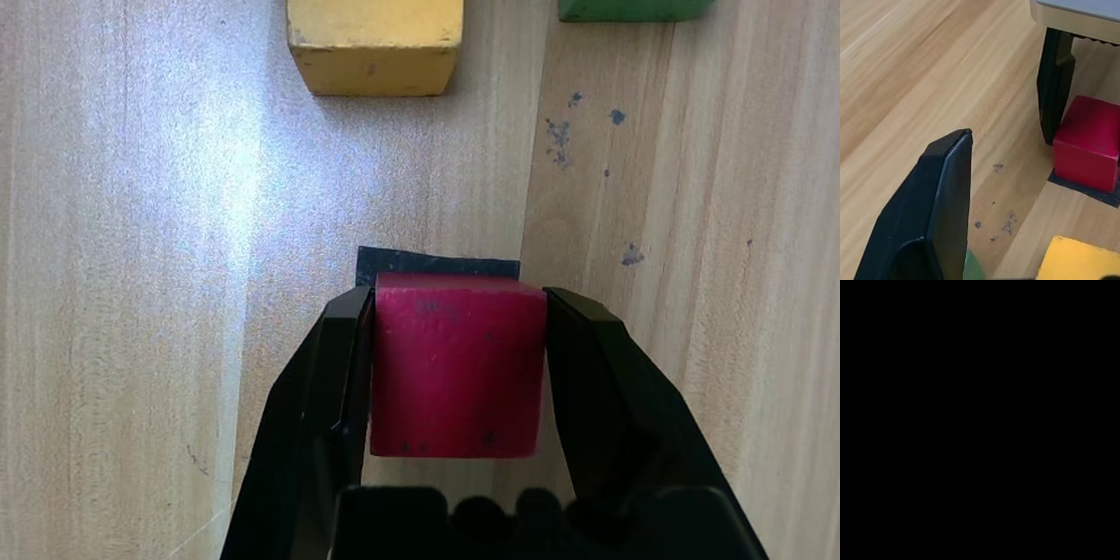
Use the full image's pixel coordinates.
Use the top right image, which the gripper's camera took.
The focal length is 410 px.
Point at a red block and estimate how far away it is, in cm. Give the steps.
Location: (1093, 141)
Opposite edges: (1079, 183), (1102, 100)
Apparent size = √((1102 − 1079)² + (183 − 100)²) = 86 px
Real size ≈ 5.7 cm
Distance = focal length × real size ÷ apparent size = 410 × 5.7 ÷ 86 = 27.2 cm
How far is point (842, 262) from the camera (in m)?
0.246
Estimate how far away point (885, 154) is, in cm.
29.7
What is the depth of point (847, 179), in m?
0.284
